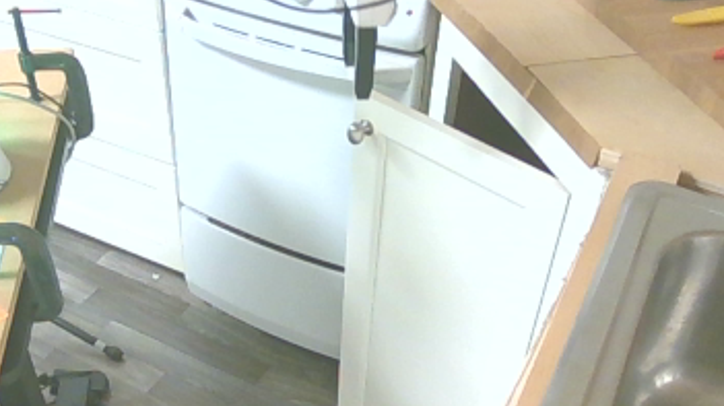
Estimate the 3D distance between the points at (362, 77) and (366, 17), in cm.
9.9
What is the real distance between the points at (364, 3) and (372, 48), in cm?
7.9
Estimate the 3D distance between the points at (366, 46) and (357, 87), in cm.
5.4
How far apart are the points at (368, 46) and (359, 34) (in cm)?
1.8
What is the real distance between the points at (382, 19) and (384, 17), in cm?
0.3
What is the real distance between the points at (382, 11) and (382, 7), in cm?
0.4
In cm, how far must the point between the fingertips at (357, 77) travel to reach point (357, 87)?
4.9
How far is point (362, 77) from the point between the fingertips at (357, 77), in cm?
5.5
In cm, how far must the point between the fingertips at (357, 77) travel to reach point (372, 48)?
8.1
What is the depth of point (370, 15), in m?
0.830
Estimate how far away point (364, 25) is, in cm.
87.2
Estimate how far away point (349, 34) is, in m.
0.984
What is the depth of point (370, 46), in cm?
89.2
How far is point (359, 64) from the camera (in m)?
0.906
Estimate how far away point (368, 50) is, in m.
0.895
